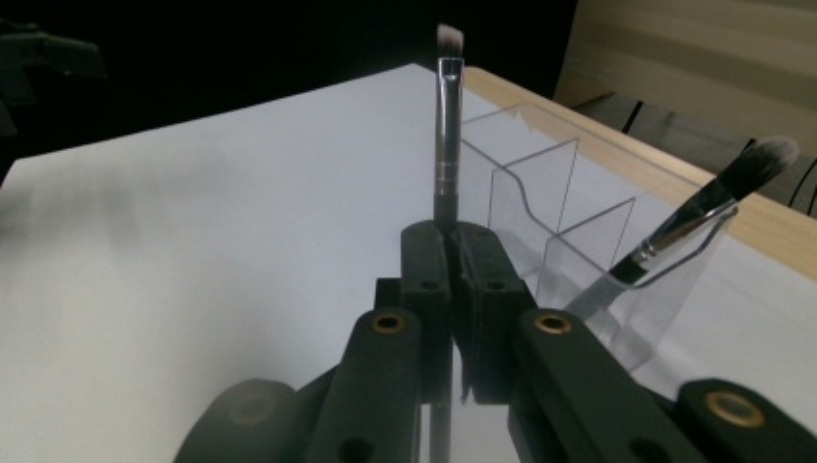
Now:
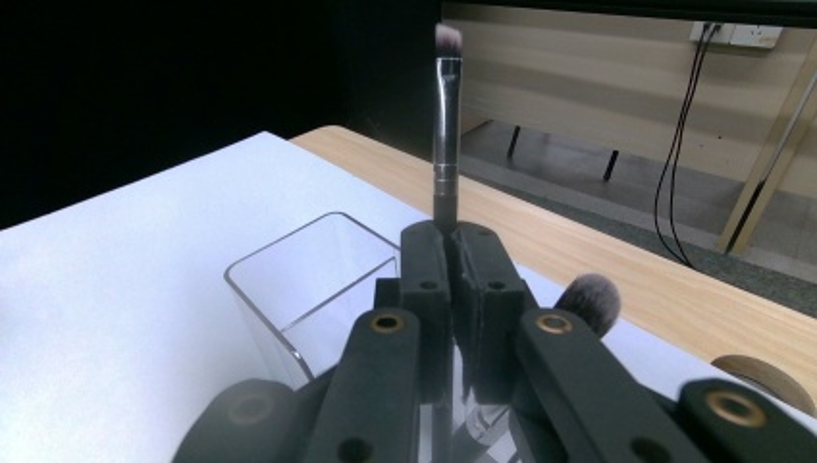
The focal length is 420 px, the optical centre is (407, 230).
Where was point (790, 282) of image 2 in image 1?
out of view
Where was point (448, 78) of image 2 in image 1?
moved
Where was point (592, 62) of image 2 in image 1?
[747, 36]
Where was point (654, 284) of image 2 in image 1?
[789, 235]
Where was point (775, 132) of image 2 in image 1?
out of view
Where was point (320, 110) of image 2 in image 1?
hidden
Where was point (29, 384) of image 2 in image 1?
[258, 220]
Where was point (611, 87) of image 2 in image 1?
[764, 66]
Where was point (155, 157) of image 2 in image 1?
[302, 85]
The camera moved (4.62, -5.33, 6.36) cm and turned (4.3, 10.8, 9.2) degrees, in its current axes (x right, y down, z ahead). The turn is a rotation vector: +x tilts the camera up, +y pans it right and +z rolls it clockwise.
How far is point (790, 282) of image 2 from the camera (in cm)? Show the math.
In image 1: out of view, so can't triangulate
Estimated depth ≈ 116.4 cm
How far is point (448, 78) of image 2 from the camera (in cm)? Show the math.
In image 1: it moved, so can't triangulate
Estimated depth ≈ 10.0 cm
